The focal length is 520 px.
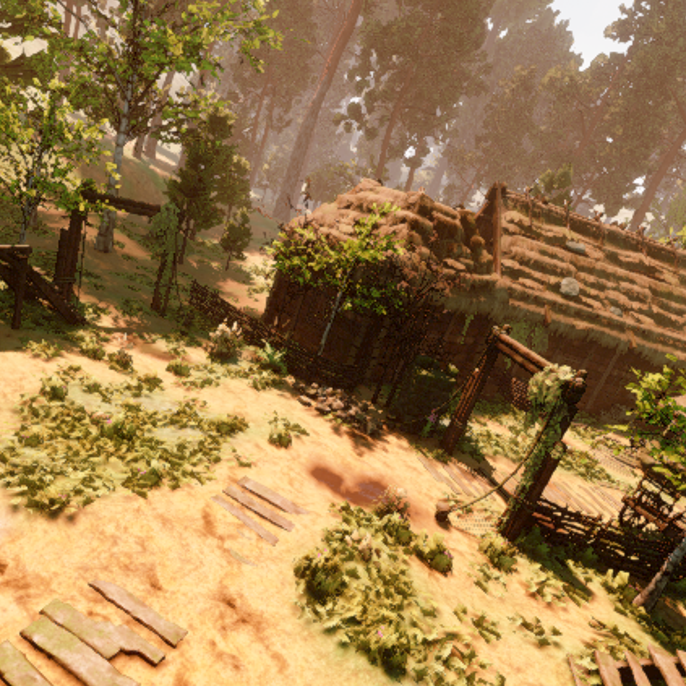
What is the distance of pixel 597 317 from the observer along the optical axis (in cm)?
2336

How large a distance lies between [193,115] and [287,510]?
21.2 metres

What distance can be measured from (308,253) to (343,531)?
36.8 feet

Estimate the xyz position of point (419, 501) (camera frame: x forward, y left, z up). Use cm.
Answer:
(1141, -161, -351)

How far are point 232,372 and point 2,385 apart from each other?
21.0 ft

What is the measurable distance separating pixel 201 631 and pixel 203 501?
8.61 feet

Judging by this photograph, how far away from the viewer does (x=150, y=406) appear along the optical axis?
11099 mm

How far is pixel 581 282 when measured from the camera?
78.7ft

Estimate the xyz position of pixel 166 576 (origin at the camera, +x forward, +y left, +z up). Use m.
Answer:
(6.65, 2.43, -3.20)

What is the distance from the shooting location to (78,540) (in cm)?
666

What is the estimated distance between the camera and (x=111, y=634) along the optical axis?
18.5ft

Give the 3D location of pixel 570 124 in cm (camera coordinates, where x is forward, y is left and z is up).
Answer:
(6465, -2528, 2459)

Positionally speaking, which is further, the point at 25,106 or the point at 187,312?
the point at 25,106

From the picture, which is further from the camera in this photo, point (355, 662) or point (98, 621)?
point (355, 662)

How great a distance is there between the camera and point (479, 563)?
10.0 metres

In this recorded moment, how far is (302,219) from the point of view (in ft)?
67.2

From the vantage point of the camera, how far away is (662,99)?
5600 cm

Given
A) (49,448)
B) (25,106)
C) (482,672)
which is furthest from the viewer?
(25,106)

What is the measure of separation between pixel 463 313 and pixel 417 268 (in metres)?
3.95

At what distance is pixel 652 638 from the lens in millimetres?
9508

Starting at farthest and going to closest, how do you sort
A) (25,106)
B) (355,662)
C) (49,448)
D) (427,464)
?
(25,106)
(427,464)
(49,448)
(355,662)

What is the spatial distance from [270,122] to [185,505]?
5801 centimetres
